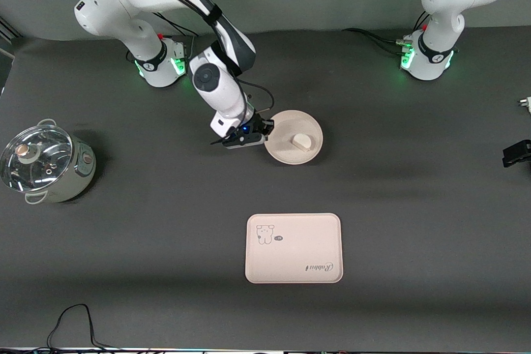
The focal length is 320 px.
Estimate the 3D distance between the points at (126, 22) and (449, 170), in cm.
114.8
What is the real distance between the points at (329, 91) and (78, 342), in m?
1.167
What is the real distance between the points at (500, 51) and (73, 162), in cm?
160.9
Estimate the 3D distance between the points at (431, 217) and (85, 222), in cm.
115.6
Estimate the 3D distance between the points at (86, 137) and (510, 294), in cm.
152.1
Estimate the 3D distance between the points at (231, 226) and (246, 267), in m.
0.145
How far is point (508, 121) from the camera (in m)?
1.148
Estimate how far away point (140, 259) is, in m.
1.034
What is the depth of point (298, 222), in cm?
105.2
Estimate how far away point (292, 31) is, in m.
1.326
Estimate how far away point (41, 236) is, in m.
1.080
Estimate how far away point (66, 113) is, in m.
1.245
